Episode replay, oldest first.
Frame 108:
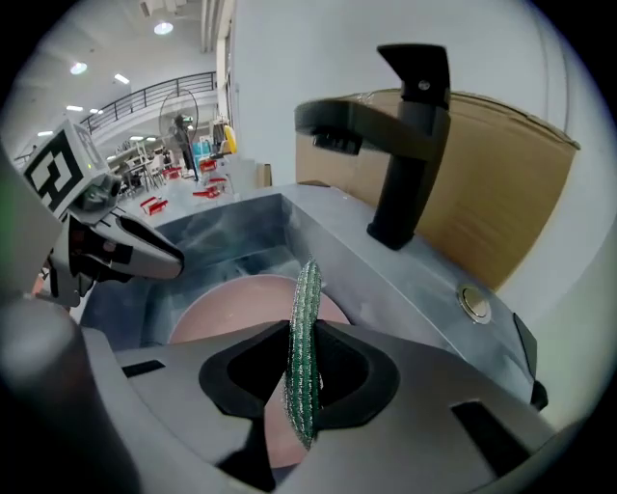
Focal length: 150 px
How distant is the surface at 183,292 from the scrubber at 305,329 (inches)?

Around 10.6 inches, point to point.

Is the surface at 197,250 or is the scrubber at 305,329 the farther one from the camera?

Looks like the surface at 197,250.

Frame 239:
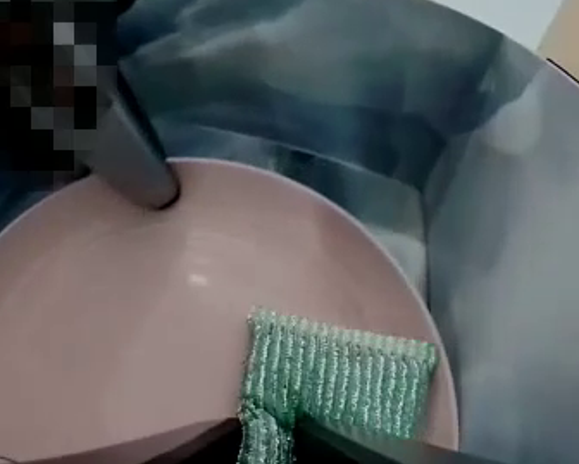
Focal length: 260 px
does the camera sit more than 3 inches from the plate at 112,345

yes

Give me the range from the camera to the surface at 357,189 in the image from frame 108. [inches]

That's 11.4 inches.

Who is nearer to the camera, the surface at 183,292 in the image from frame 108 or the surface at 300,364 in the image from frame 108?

The surface at 300,364 in the image from frame 108 is the nearer one.

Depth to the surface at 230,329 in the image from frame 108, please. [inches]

7.7 inches, roughly.

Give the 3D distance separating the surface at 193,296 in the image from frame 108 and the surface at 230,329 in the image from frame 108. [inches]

Just about 4.0 inches.

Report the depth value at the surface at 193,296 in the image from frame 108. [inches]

The depth is 8.7 inches.

